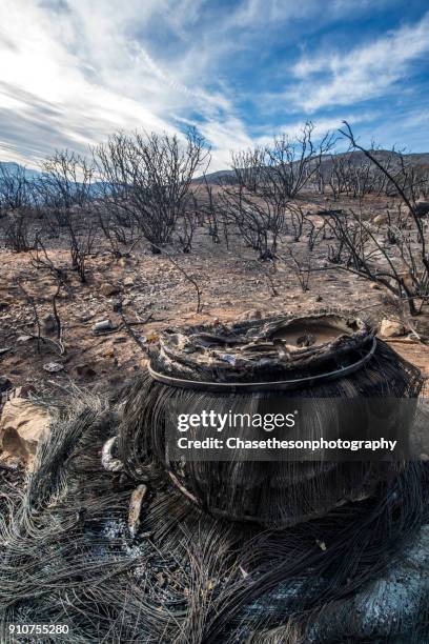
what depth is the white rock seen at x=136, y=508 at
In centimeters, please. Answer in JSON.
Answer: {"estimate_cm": 103.4}
